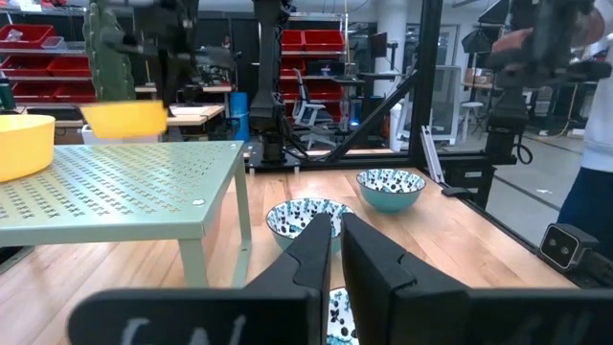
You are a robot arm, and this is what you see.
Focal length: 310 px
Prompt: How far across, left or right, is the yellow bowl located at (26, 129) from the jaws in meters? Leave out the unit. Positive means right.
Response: -0.264

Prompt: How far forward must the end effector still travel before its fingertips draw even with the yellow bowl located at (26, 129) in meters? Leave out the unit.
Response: 0.174

